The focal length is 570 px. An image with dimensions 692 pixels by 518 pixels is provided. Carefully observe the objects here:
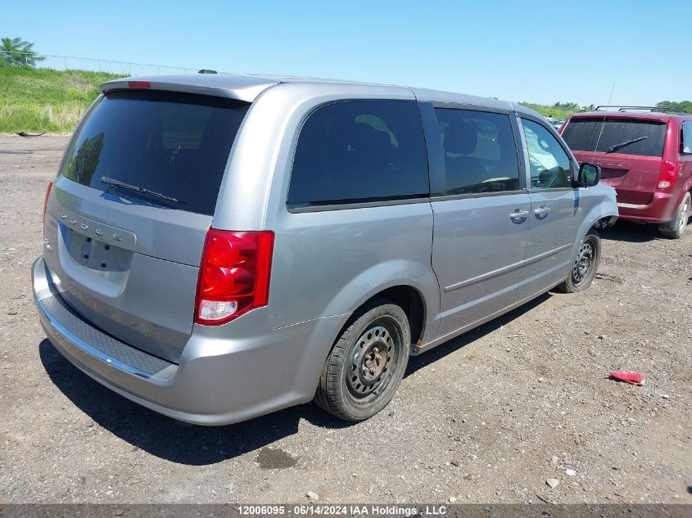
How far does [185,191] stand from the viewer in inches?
104

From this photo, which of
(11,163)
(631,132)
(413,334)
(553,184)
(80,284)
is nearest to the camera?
(80,284)

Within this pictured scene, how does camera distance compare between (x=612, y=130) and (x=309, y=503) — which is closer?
(x=309, y=503)

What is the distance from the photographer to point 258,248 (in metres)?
2.54

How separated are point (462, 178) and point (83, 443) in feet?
9.12

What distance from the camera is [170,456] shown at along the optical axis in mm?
2979

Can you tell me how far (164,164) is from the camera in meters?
2.77

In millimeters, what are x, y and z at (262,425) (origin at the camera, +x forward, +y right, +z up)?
(3332, -492, -979)

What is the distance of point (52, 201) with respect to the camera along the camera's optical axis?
11.1ft

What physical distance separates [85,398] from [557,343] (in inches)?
145

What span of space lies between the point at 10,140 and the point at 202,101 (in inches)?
843

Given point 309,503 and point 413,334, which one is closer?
point 309,503

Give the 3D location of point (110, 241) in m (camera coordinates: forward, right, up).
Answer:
(2.80, -1.16, 0.09)

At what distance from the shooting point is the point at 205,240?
8.18 ft

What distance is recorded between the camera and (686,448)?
3.37m

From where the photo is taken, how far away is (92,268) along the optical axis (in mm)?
2953

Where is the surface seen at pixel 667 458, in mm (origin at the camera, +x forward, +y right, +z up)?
(3258, 1853, -1150)

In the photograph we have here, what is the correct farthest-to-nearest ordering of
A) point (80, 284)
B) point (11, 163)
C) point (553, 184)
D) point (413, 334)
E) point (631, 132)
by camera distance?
1. point (11, 163)
2. point (631, 132)
3. point (553, 184)
4. point (413, 334)
5. point (80, 284)

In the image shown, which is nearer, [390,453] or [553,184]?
[390,453]

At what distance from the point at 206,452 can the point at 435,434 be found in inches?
51.9

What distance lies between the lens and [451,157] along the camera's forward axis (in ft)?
12.3

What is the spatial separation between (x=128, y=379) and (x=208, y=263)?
74cm

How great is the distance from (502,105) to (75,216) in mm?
3215
